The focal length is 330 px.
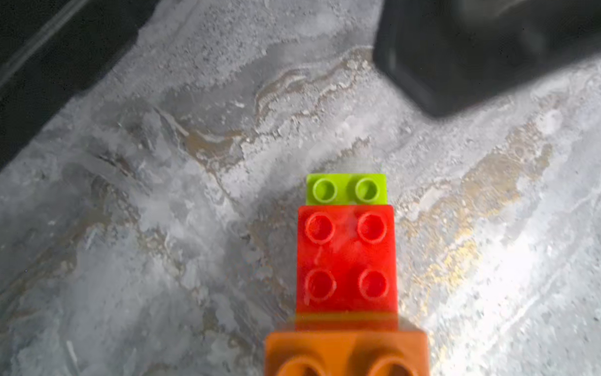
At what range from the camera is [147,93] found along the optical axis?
185 millimetres

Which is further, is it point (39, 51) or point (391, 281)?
point (39, 51)

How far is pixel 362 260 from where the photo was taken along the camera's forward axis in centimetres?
9.0

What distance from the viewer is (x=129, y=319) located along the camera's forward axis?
0.161 metres

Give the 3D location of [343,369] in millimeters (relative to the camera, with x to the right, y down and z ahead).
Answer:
(9, 33, 62)

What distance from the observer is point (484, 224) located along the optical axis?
0.156m

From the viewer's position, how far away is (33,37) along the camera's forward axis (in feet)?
0.476

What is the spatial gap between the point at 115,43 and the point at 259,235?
10.9 centimetres

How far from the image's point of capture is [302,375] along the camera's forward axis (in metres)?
0.064

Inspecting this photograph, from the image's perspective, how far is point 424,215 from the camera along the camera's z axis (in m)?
0.160

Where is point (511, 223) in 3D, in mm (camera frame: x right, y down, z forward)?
(109, 17, 155)

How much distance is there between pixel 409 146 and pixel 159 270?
0.441ft

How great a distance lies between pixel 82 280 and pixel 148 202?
43 millimetres

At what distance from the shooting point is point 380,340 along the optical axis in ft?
0.206

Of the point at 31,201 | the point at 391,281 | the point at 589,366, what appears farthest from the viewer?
the point at 31,201

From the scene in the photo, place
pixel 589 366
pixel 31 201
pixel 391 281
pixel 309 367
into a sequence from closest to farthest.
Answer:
pixel 309 367
pixel 391 281
pixel 589 366
pixel 31 201

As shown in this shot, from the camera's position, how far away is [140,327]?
0.524 ft

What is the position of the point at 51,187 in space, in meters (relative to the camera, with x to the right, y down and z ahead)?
(-0.116, 0.001, 0.177)

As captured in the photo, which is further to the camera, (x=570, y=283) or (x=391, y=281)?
(x=570, y=283)

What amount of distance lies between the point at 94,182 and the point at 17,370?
81 mm

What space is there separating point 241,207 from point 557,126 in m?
0.174

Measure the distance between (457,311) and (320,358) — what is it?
115 millimetres

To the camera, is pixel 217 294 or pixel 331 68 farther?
pixel 331 68
